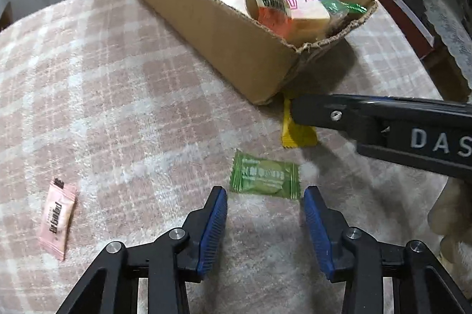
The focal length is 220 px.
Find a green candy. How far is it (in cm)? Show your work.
Position in the image: (265, 179)
Edges: (264, 195), (269, 159)
Size in the image = √((269 - 264)² + (195 - 159)²) = 36 px
Actual size ≈ 2.3 cm
Distance = focal length × actual size / size in the image = 220 × 2.3 / 36 = 14.1 cm
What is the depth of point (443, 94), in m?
1.078
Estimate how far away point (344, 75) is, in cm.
20.1
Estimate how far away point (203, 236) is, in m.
0.078
